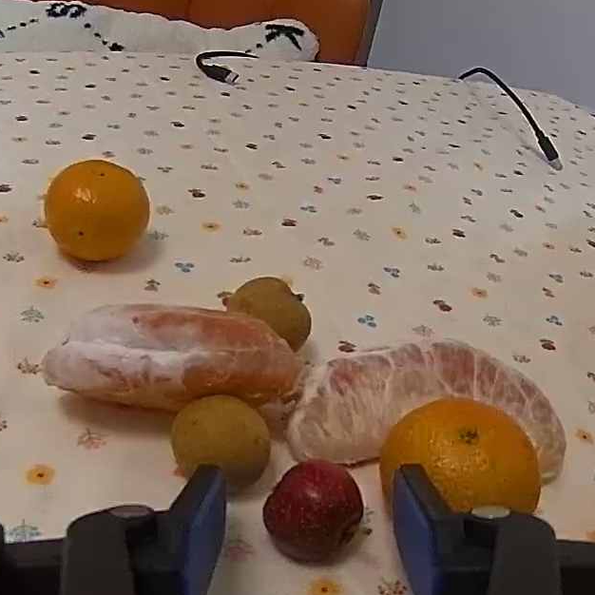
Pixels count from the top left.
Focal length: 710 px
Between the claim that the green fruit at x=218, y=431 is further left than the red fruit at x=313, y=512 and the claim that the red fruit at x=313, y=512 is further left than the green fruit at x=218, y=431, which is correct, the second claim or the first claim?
the first claim
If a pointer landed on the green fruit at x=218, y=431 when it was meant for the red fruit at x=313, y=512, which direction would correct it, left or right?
right
